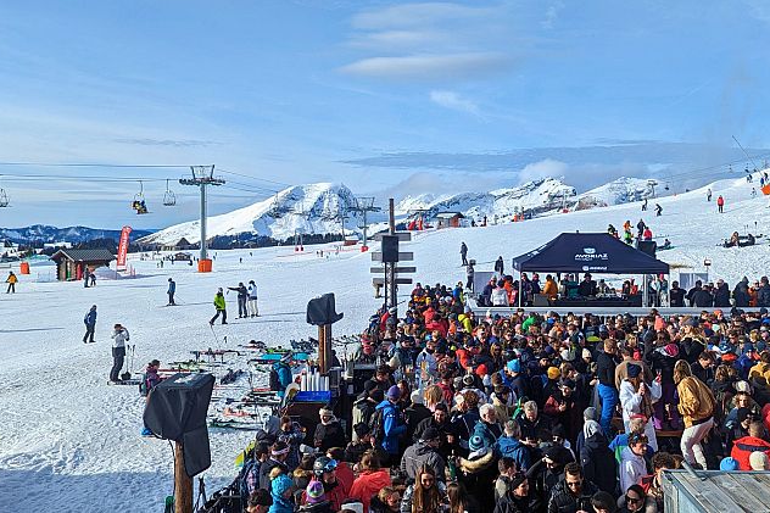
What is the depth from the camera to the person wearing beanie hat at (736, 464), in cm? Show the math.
Opposite edges: (719, 464), (749, 464)
Physical size across the view ≈ 23.8 cm
Apparent size = 749 - 719 = 30 px
Focal length ≈ 740 px
Distance = focal length * physical size / apparent size = 740 * 23.8 / 30 = 587.1 cm
